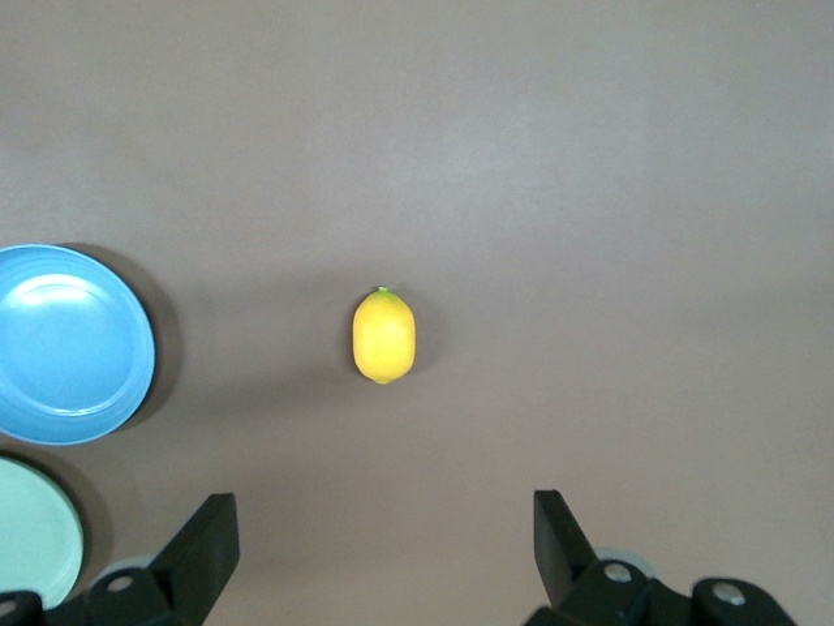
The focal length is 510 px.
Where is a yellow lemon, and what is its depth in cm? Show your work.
Pixel: (383, 320)
Opposite edges: (384, 287), (384, 384)
Size in the image = 384 − 287 = 97 px
Physical size ≈ 9.2 cm
Depth = focal length × physical size ÷ size in the image = 510 × 9.2 ÷ 97 = 48.4 cm
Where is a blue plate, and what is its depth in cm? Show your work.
Pixel: (76, 338)
Opposite edges: (77, 252), (77, 442)
Size in the image = 442 − 252 = 190 px
Physical size ≈ 19.0 cm
Depth = focal length × physical size ÷ size in the image = 510 × 19.0 ÷ 190 = 51.0 cm
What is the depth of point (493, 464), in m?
0.550
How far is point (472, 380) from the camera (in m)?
0.533
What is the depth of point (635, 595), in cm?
9.8
